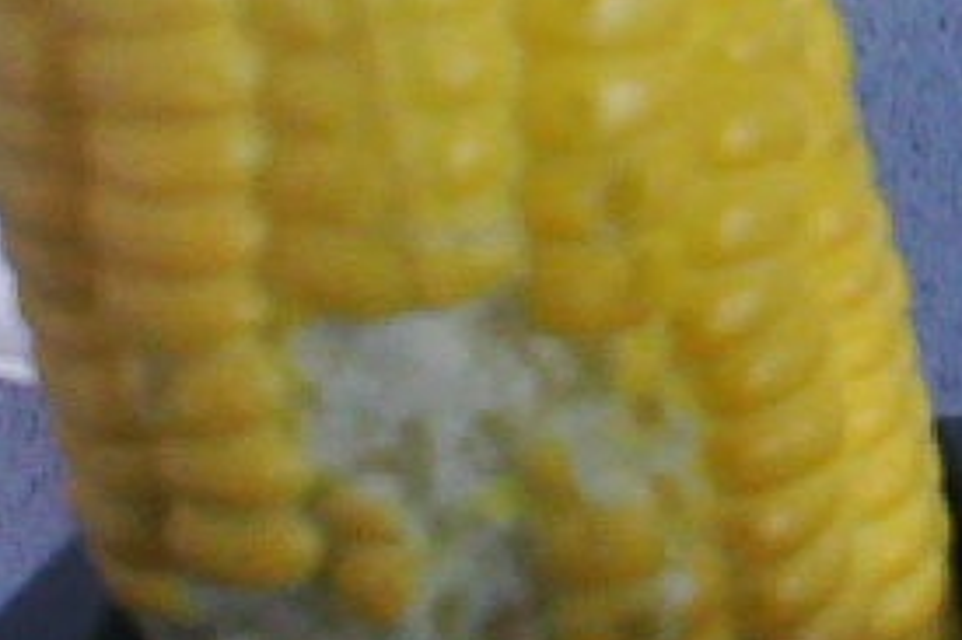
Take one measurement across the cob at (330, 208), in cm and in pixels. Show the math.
Physical size ≈ 4.4 cm
Edge pixels: (23, 284), (852, 80)
Size in the image = √((852 − 23)² + (284 − 80)²) = 854 px
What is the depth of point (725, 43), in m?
0.085
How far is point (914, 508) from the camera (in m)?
0.096
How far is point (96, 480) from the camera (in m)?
0.089
